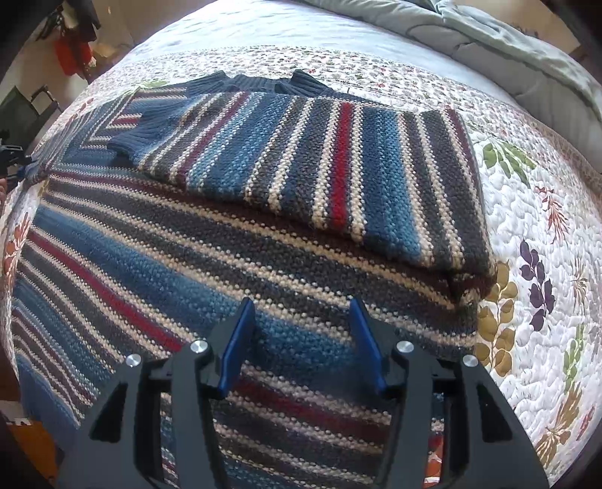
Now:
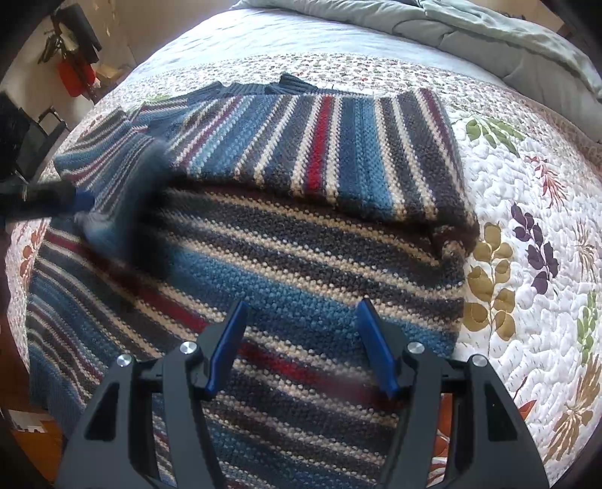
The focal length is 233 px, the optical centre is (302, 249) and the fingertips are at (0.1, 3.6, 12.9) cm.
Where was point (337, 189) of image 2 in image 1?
[364, 227]
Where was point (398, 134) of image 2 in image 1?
[425, 162]
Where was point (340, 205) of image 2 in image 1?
[366, 244]
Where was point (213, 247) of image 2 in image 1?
[220, 280]
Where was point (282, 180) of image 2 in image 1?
[303, 209]
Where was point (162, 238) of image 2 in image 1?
[158, 260]
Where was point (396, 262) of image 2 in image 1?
[416, 308]
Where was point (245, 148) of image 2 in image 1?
[256, 160]
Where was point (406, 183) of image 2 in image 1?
[434, 224]
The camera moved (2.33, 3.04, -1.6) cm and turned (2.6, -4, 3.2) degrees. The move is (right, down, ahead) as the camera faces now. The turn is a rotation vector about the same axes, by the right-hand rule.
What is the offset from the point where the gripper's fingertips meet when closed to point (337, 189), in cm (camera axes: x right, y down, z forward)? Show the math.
In image 1: (364, 227)
Lens distortion: small
Without the rotation = (364, 227) rotated by (-2.6, 4, -3.2) degrees = (380, 233)
Disparity in y = 233 − 189 = 44 px
Pixels from centre = 233 − 249 = -16 px
Depth = (focal length × move down − pixels from centre × move ahead) ÷ disparity = (233 × 3.04 − (-16) × (-1.6)) ÷ 44 = (708.32 − 25.6) ÷ 44 = 682.72 ÷ 44 = 15.5 cm
Right of the camera = (x − centre x) × depth ÷ focal length = (337 − 302) × 15.5 ÷ 233 = 2.3 cm
Down from the camera = (y − centre y) × depth ÷ focal length = (189 − 249) × 15.5 ÷ 233 = -4.0 cm
Offset = (right, down, depth) − fingertips = (2.3, -4.0, 15.5) − (0.1, 3.6, 12.9) = (2.2, -7.6, 2.6) cm
Between the fingers? no
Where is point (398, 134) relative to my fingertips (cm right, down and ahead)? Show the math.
In image 1: (425, 162)
Lens distortion: too large to triangulate
Depth by eye ≈ 17.1 cm
Right of the camera ≈ 8.3 cm
Down from the camera ≈ -9.9 cm
Offset = (right, down, depth) − fingertips = (8.3, -9.9, 17.1) − (0.1, 3.6, 12.9) = (8.2, -13.5, 4.2) cm
Between the fingers? no
